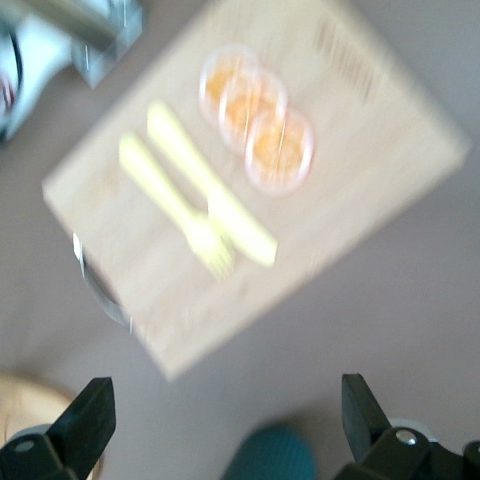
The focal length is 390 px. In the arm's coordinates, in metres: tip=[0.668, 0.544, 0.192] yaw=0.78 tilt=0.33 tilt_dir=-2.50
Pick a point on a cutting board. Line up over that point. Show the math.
Cutting board: pixel (386, 147)
Spot straight below the gripper: (310, 293)
Offset right in the image ≈ 0.064 m
Offset up in the image ≈ 0.121 m
Image right, in the arm's axes = (cos(yaw), sin(yaw)) = (cos(0.78), sin(0.78)) = (0.711, 0.703)
Image up, in the arm's axes = (-sin(yaw), cos(yaw)) = (-0.703, 0.711)
Move = offset right × image right + offset up × image up = 0.064 × (0.711, 0.703) + 0.121 × (-0.703, 0.711) = (-0.040, 0.131) m
New position = tip + move = (0.668, 0.544) + (-0.040, 0.131) = (0.628, 0.675) m
Length of the move = √((-0.040)² + 0.131²) = 0.137 m
Lined up before moving (within 0.02 m)? 0.137 ≥ 0.02, so no
